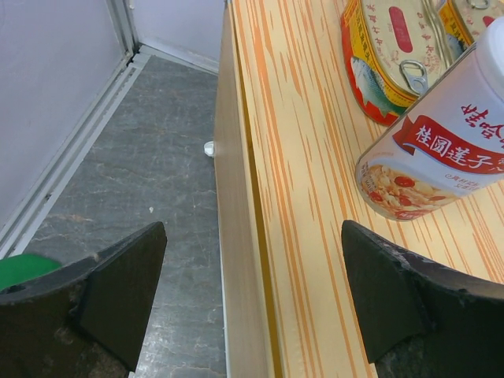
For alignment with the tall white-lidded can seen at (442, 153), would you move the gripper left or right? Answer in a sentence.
To reach the tall white-lidded can seen at (442, 153), the hand has to go right.
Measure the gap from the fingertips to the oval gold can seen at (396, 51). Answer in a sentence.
From the fingertips, the distance to the oval gold can seen at (396, 51) comes to 7.6 inches.
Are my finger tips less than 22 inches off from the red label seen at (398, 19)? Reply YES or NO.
YES.
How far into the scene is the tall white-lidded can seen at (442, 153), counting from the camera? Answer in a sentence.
Relative to the camera, the tall white-lidded can seen at (442, 153) sits at a depth of 6.3 inches.
